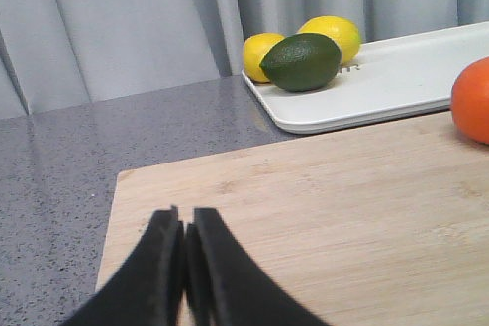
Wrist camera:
* **forward reach from the fingertips to the orange located at (478,98):** 19.7 centimeters
* **the orange located at (478,98) offset from gripper (L/R):** Right 18.8 centimeters
